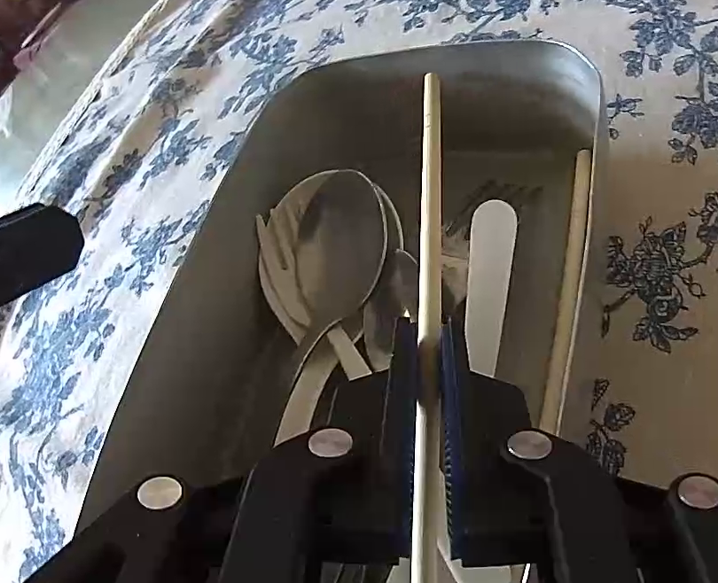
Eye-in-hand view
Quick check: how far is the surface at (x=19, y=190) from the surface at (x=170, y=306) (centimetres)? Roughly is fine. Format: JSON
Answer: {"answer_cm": 36}
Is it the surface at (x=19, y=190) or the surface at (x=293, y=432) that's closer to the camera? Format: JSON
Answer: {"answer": "surface at (x=293, y=432)"}
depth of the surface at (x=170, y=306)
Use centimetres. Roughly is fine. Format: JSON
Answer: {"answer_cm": 16}
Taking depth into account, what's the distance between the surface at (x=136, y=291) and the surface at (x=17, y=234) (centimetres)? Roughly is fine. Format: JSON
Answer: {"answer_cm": 15}
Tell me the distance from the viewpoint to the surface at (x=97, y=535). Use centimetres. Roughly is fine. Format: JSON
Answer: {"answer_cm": 6}
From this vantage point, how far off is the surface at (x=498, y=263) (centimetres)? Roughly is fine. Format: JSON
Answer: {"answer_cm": 16}
